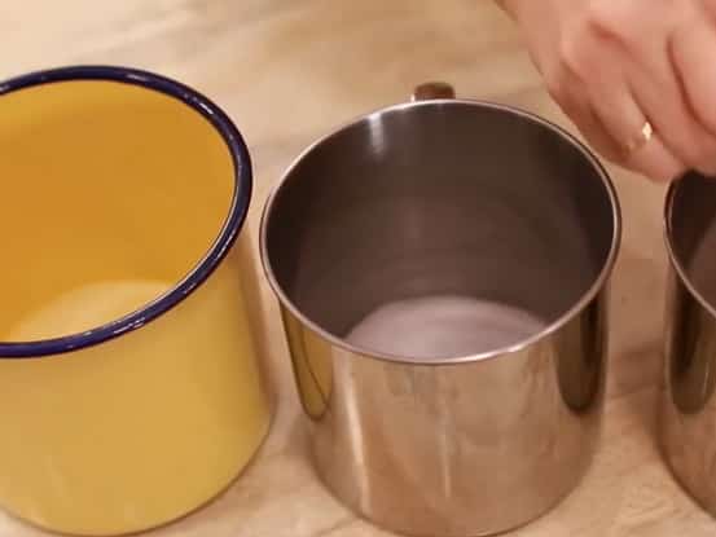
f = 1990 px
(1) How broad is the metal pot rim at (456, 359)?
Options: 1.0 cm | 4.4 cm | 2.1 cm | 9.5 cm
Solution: 9.5 cm
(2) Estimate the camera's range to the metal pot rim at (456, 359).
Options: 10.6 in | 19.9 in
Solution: 19.9 in
